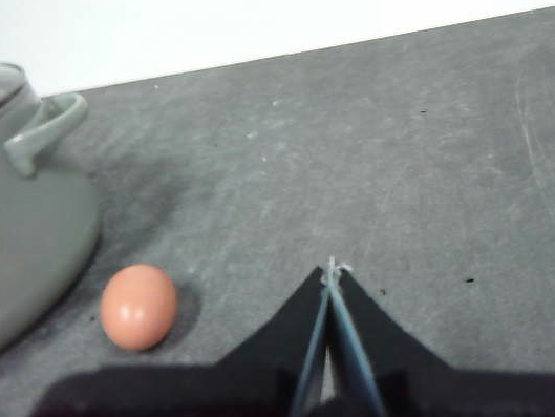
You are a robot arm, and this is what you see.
Q: Quick one: is the egg under 0.8 inches wide? Write 1 for yes and 0 for no.
A: 0
